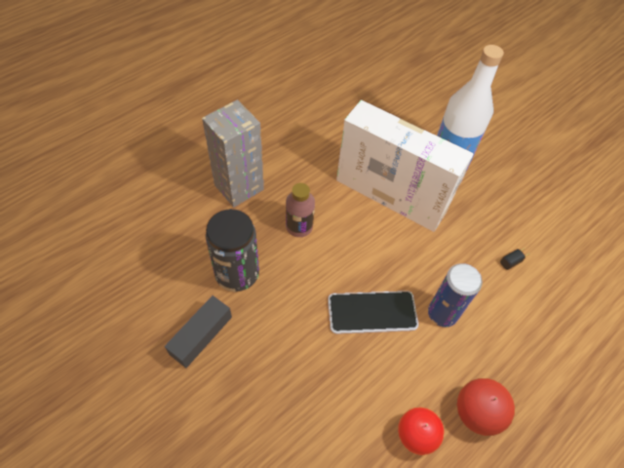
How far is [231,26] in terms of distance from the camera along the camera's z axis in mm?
1274

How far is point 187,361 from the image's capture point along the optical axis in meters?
0.820

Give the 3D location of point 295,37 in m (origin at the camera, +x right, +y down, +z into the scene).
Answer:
(-0.038, -0.468, 1.263)

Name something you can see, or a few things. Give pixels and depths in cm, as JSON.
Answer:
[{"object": "can", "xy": [454, 294], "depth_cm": 78.8}, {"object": "box", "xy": [400, 165], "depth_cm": 90.5}, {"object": "jar", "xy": [233, 250], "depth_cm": 78.8}]

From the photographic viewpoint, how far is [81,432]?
0.778m

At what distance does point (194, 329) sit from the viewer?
0.828 meters

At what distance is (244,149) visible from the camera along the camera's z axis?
0.891m

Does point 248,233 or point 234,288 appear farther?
point 234,288

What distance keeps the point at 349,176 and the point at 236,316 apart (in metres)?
0.340

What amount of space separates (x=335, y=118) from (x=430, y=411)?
0.633 metres

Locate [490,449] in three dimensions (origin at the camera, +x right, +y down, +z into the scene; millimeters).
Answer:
(266, 322, 789)

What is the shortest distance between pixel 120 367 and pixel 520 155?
86.3 cm

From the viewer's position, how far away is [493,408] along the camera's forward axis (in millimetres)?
749

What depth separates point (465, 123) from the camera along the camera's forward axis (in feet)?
2.917

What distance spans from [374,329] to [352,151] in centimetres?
31.5

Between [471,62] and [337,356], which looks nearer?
[337,356]

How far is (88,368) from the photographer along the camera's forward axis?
828 mm

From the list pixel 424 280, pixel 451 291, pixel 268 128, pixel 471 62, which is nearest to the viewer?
pixel 451 291
